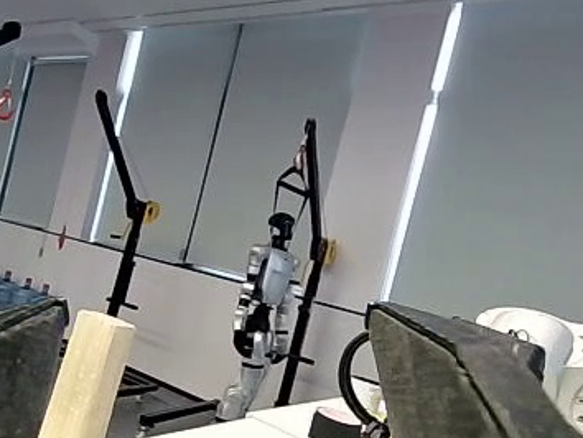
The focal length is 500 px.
Prompt: dist the spot at pixel [580, 377] to the spot at pixel [493, 368] (inches)? Just the number.
Response: 10.2

Prompt: Find the distance between the spot at pixel [493, 368] and the camera. Answer in inches. Just the number.
Response: 2.7

Prompt: Please tell me the depth of the spot at pixel [27, 338] as seen from the camera. Answer in inches. Just the number.
Response: 3.0

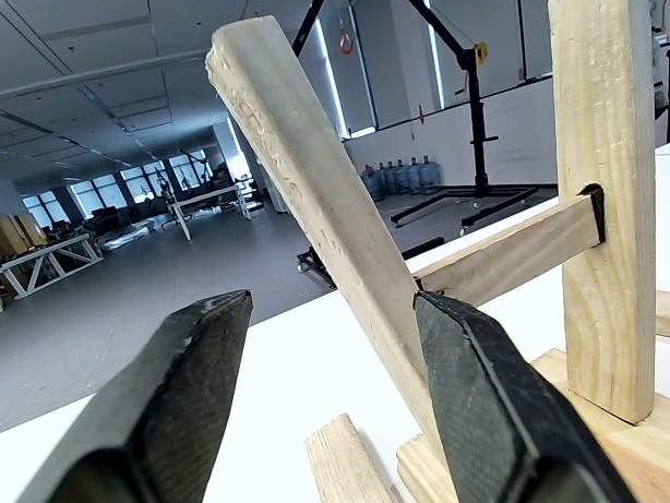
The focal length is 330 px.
Prompt: dist the spot at pixel [255, 129] to the spot at pixel [226, 69] (inches)? Just the number.
Response: 0.7

Prompt: Find the distance between the spot at pixel [226, 69] and the camera. Answer in inches. Just the number.
Response: 4.0

Prompt: Please tell me the depth of the spot at pixel [255, 129] as seen from the camera. Answer in inches. Just the number.
Response: 4.3

